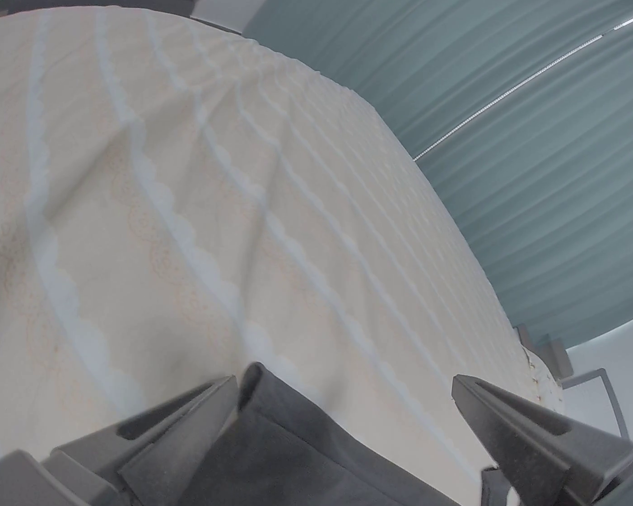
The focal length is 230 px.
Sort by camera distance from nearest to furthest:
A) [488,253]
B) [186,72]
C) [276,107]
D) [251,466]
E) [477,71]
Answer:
1. [251,466]
2. [186,72]
3. [276,107]
4. [477,71]
5. [488,253]

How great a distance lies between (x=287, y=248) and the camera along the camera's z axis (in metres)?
0.20

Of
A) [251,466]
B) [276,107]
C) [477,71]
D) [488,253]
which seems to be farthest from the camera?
[488,253]

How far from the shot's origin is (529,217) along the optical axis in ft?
3.18

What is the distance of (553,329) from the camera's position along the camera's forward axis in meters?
1.11

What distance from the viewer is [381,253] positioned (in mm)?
307

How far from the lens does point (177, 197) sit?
151 millimetres

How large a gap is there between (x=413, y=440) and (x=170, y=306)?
0.775 feet

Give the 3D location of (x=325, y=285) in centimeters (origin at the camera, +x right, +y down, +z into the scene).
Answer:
(0.7, 2.9, 20.5)

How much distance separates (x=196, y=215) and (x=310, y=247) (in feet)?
0.33

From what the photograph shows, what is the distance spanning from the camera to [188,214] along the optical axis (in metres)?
0.15

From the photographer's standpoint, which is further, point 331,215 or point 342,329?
point 331,215

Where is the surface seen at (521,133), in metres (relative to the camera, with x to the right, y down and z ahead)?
(1.013, -0.629, 0.850)

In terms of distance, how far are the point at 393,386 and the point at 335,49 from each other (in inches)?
67.96

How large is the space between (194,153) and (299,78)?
0.43 metres

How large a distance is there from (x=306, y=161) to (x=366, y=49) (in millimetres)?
1383

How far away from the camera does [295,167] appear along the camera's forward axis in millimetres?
267

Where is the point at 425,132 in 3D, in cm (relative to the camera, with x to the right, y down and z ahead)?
(57.9, -67.3, 112.3)

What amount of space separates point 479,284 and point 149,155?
91.7cm

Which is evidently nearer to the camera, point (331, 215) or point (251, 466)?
point (251, 466)

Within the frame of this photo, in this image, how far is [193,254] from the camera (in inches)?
5.55

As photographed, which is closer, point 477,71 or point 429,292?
point 429,292

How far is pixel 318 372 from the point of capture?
0.16m
